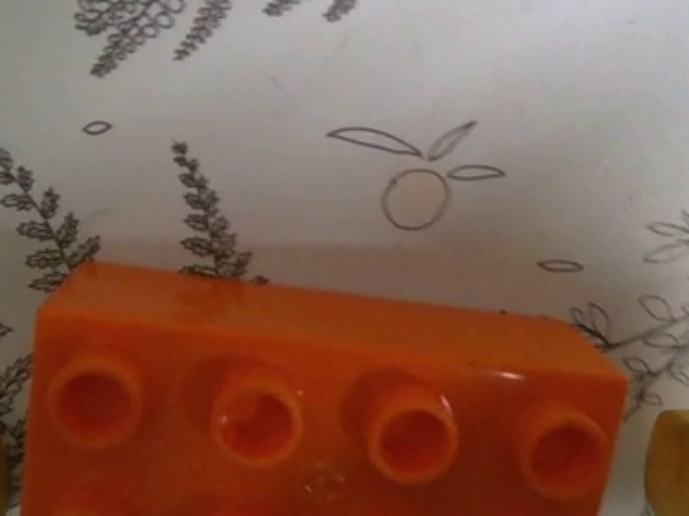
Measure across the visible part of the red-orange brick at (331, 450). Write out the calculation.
Real size ≈ 6.2 cm
Edge pixels: (28, 420), (606, 478)
Size in pixels = √((606 - 28)² + (478 - 420)²) = 581 px
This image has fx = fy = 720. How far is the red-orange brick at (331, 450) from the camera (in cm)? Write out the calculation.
Distance from the camera = focal length · real size / size in pixels = 720 · 6.2 / 581 = 7.7 cm
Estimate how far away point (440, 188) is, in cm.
9.2
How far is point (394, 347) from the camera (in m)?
0.076
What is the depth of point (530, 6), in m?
0.088
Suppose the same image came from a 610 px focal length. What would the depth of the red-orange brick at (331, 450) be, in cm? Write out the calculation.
Distance from the camera = focal length · real size / size in pixels = 610 · 6.2 / 581 = 6.5 cm
